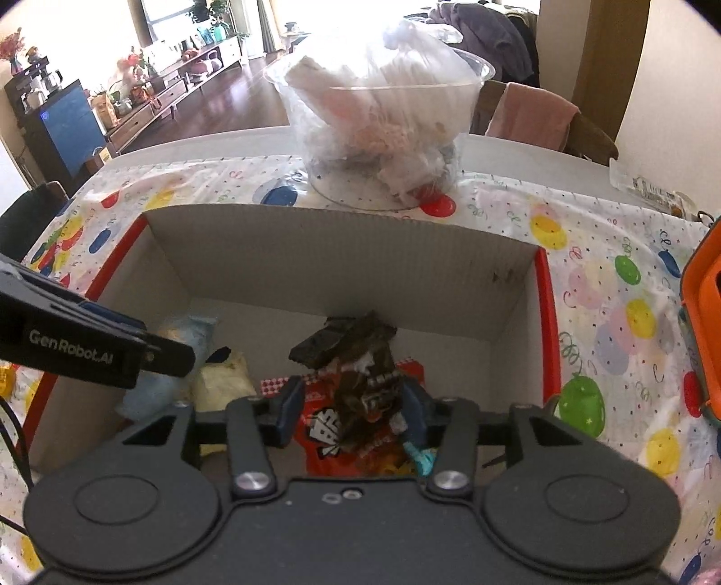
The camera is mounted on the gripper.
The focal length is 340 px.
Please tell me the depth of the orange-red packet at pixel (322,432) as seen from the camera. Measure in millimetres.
Estimated at 171 mm.
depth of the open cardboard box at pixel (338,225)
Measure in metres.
Roughly 0.199 m from the viewpoint.
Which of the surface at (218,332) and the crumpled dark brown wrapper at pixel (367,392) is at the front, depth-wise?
Looks like the crumpled dark brown wrapper at pixel (367,392).
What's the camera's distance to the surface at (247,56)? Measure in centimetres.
About 340.2 cm from the camera.
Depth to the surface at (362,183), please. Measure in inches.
Looks like 14.3 in.
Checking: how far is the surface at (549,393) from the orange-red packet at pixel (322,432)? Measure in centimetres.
Around 11.5 cm.
